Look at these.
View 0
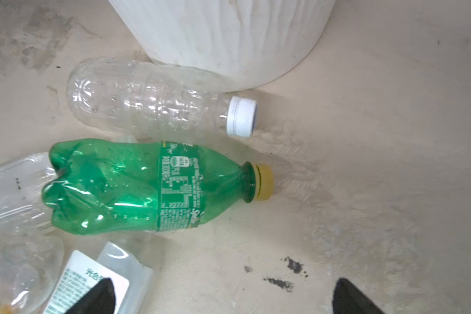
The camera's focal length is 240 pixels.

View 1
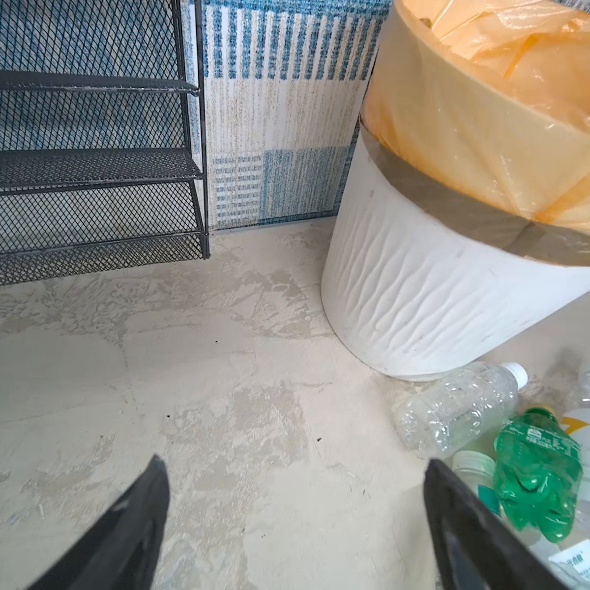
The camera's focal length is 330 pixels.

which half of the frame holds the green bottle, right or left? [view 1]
right
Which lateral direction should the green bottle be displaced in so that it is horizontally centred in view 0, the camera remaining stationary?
right
